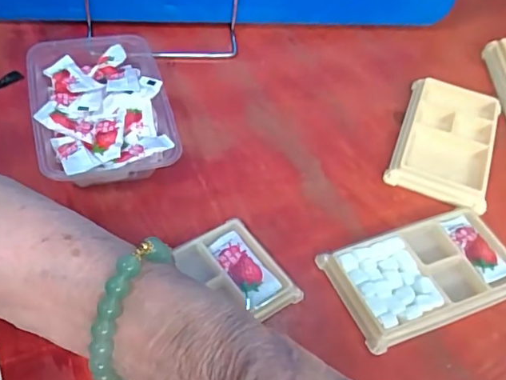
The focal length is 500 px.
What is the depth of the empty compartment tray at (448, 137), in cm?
44.1
